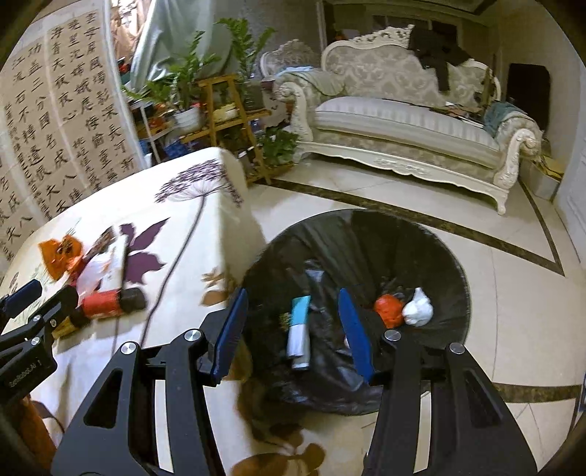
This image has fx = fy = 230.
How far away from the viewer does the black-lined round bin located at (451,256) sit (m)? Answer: The black-lined round bin located at (451,256) sits about 0.24 m away.
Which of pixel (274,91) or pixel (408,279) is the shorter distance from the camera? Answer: Should be pixel (408,279).
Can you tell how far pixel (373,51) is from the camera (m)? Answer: Its depth is about 1.35 m.
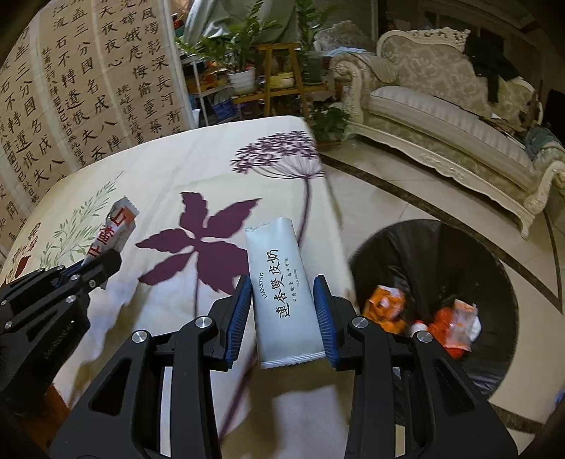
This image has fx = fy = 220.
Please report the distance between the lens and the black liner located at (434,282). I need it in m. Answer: It's about 0.27 m away.
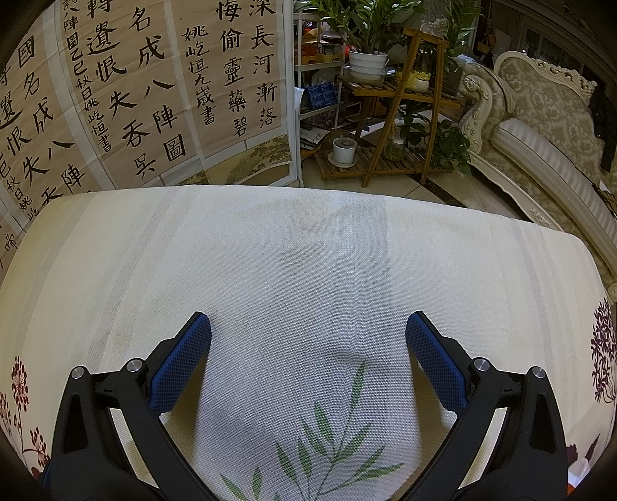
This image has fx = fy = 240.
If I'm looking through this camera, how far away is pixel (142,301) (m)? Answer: That's 0.11 m.
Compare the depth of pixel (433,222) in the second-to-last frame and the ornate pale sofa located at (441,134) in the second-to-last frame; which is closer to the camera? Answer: It looks like pixel (433,222) in the second-to-last frame is nearer.
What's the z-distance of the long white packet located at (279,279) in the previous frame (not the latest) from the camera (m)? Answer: That's 0.12 m.
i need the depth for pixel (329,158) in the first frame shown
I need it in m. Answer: It's roughly 1.67 m from the lens.
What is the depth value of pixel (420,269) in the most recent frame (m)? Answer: Somewhere near 0.13 m.
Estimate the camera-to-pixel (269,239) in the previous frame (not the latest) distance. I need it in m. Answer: Maybe 0.14 m.
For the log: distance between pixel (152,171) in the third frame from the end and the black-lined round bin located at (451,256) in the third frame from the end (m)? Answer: The distance is about 0.53 m.
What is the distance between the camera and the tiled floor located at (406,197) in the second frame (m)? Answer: Depth: 1.10 m.
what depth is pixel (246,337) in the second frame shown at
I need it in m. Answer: About 0.12 m.
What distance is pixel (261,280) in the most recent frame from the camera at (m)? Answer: About 0.12 m from the camera.
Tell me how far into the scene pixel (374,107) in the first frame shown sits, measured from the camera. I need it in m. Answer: I'd say 1.19 m.
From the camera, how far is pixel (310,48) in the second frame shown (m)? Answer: I'd say 0.92 m.
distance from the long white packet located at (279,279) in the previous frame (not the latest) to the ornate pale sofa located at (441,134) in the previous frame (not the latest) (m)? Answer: Just about 1.40 m.
